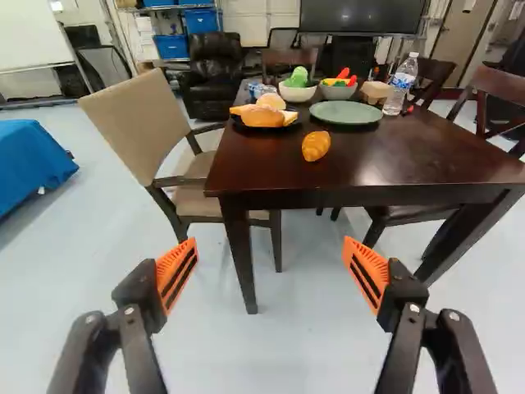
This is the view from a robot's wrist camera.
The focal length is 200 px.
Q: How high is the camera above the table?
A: roughly 24.3 centimetres
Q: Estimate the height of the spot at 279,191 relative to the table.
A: roughly 0.0 centimetres
